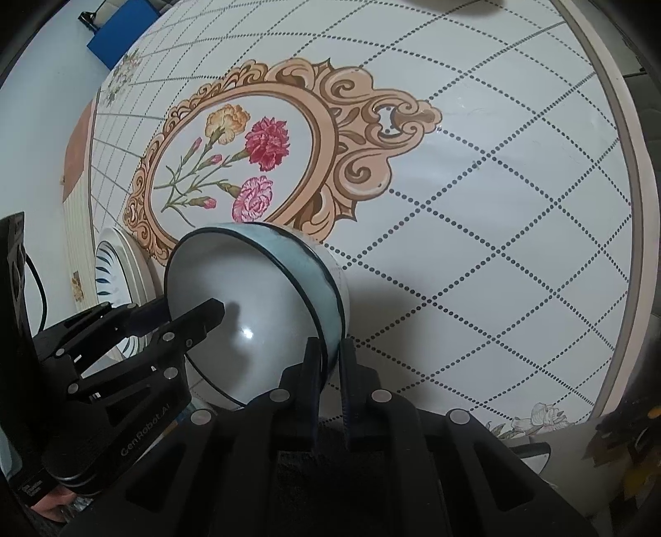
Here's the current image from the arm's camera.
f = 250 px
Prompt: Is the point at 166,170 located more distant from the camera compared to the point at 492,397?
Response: yes

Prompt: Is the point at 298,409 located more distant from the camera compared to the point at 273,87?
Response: no

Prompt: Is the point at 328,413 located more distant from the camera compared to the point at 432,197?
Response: yes

